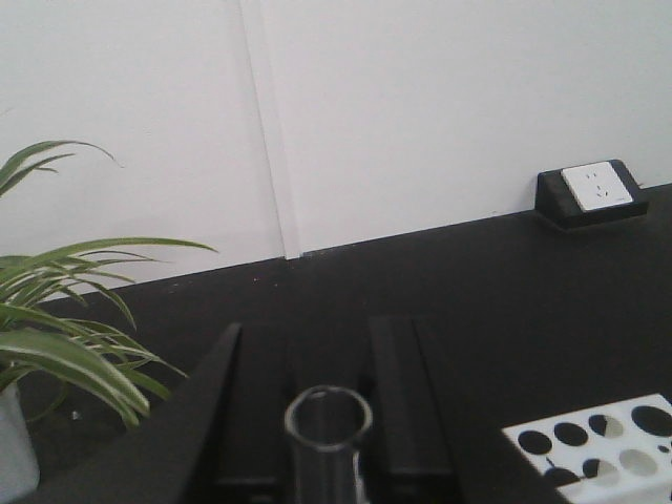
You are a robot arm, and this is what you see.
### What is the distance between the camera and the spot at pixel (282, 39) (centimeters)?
approximately 73.2 centimeters

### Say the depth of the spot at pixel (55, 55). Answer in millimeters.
approximately 691 millimeters

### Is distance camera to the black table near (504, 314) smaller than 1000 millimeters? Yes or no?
yes

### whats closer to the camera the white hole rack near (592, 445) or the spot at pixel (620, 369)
the white hole rack near (592, 445)

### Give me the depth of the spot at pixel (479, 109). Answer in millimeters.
approximately 829 millimeters

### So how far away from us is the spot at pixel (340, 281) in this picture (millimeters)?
approximately 787 millimeters

